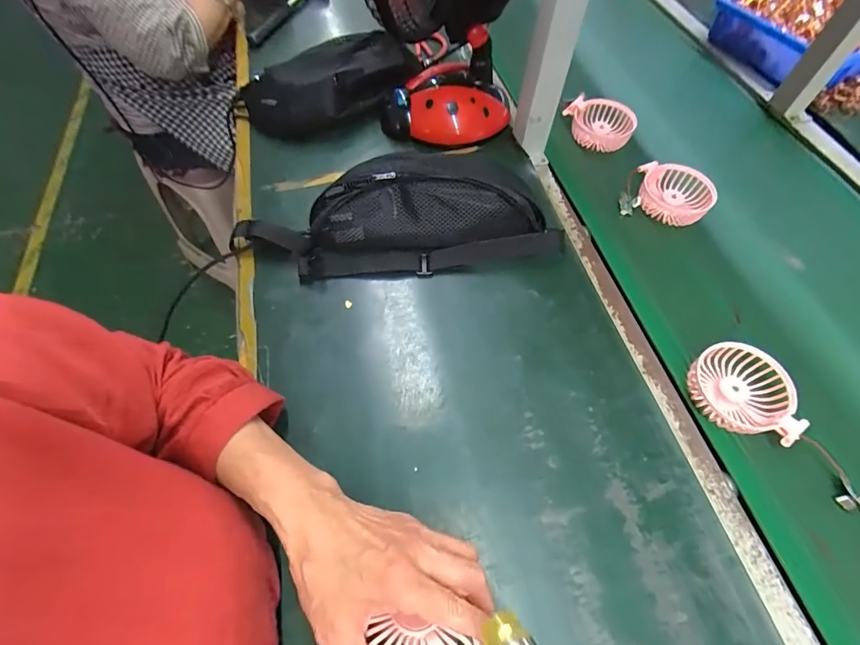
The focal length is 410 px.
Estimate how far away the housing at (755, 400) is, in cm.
40.6
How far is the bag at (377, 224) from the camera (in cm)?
49.5
